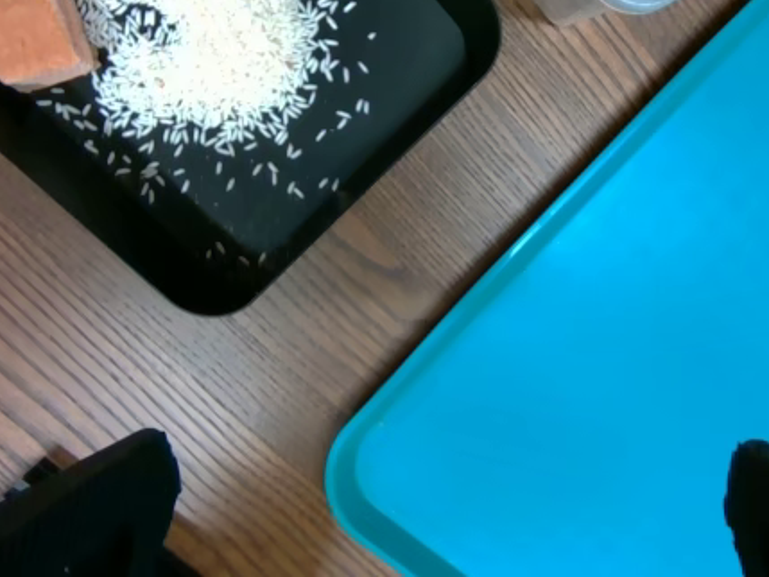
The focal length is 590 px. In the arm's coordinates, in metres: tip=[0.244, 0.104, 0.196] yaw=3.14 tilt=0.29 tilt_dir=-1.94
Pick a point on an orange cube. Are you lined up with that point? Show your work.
Orange cube: pixel (31, 34)
Where the gripper would land: (408, 248)
Gap right in the picture ≈ -0.154 m
Gap up in the picture ≈ 0.095 m
Picture right, in the arm's axes = (cos(yaw), sin(yaw)) = (cos(3.14), sin(3.14)) = (-1.000, 0.002)
Picture up, in the arm's axes = (-sin(yaw), cos(yaw)) = (-0.002, -1.000)
Move = gap right * picture right + gap up * picture up = -0.154 * (-1.000, 0.002) + 0.095 * (-0.002, -1.000) = (0.154, -0.095) m
Goal = tip + move = (0.244, 0.104) + (0.154, -0.095) = (0.398, 0.009) m
Length of the move = sqrt(0.154^2 + (-0.095)^2) = 0.181 m
Lined up (within 0.02 m)? 0.181 >= 0.02, so no
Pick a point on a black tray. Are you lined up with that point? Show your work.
Black tray: pixel (327, 94)
Where the gripper would land: (408, 248)
Gap right in the picture ≈ -0.038 m
Gap up in the picture ≈ 0.075 m
Picture right, in the arm's axes = (cos(yaw), sin(yaw)) = (cos(3.14), sin(3.14)) = (-1.000, 0.002)
Picture up, in the arm's axes = (-sin(yaw), cos(yaw)) = (-0.002, -1.000)
Move = gap right * picture right + gap up * picture up = -0.038 * (-1.000, 0.002) + 0.075 * (-0.002, -1.000) = (0.038, -0.075) m
Goal = tip + move = (0.244, 0.104) + (0.038, -0.075) = (0.282, 0.029) m
Length of the move = sqrt(0.038^2 + (-0.075)^2) = 0.084 m
Lined up (within 0.02 m)? 0.084 >= 0.02, so no
